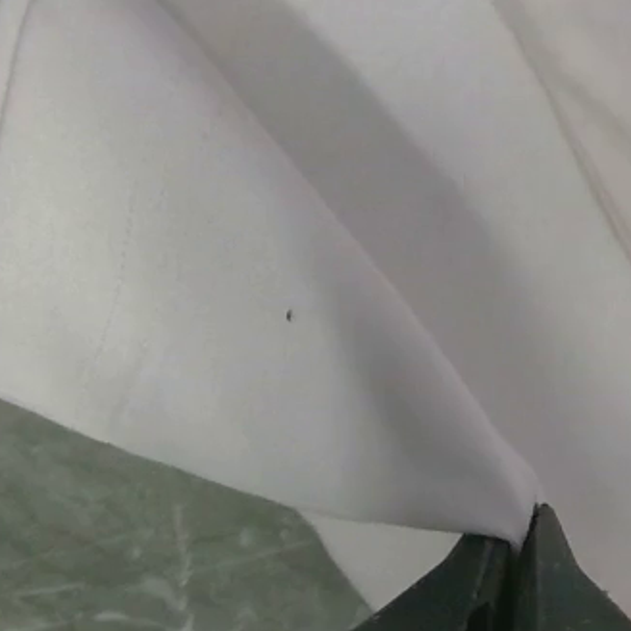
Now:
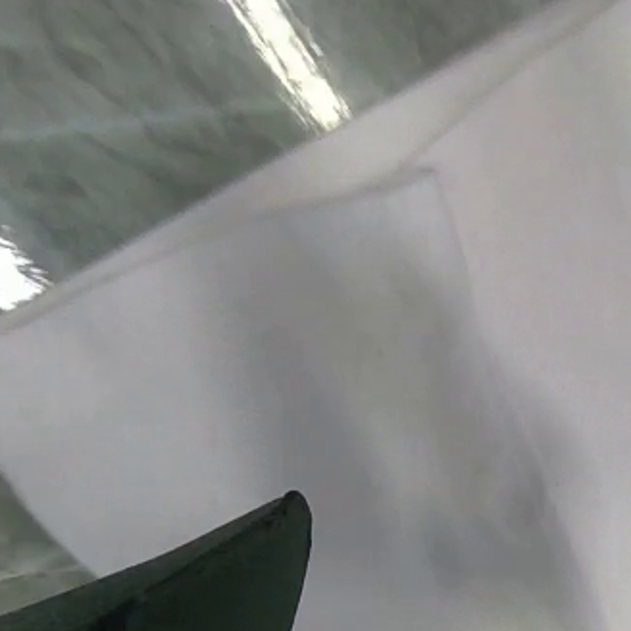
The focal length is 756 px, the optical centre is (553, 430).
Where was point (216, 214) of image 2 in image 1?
out of view
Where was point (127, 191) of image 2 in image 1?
out of view
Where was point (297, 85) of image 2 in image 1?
out of view
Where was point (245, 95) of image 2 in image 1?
out of view
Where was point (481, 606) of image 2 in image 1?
out of view
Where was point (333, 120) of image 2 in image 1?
out of view
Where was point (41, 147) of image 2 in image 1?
out of view
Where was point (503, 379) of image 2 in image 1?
out of view
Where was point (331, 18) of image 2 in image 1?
out of view
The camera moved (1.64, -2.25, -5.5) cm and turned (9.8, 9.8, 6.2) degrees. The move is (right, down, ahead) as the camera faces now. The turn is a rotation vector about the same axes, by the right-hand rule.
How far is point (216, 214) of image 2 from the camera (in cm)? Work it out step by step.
In image 1: out of view, so can't triangulate
Depth ≈ 18.4 cm
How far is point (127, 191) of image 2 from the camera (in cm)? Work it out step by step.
In image 1: out of view, so can't triangulate
Depth ≈ 17.5 cm
